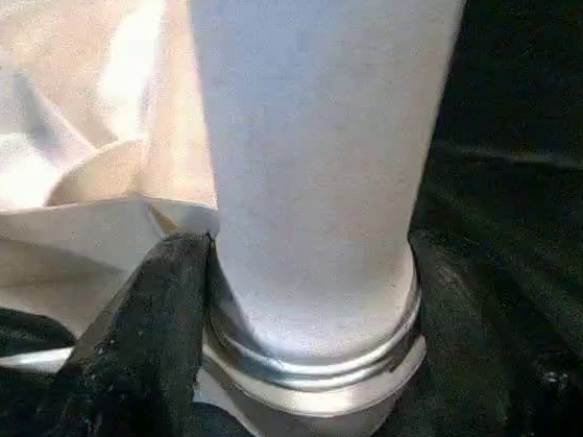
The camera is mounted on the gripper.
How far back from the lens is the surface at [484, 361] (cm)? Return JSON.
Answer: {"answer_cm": 7.6}
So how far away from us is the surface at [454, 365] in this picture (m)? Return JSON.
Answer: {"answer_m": 0.084}
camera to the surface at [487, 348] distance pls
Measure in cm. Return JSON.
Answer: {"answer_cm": 7.5}
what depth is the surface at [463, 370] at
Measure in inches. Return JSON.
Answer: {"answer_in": 3.2}
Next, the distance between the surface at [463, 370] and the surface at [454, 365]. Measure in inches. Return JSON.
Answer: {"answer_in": 0.1}
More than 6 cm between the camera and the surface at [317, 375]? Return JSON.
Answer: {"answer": true}
